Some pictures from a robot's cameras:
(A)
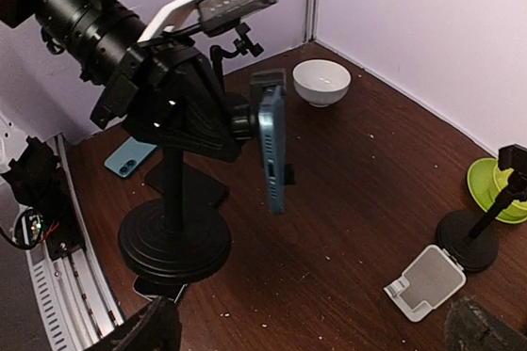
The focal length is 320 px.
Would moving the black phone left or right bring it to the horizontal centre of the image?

right

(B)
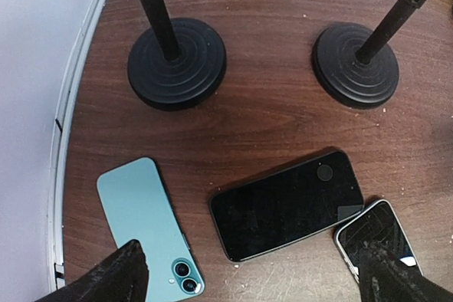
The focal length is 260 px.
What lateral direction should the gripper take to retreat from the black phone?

left

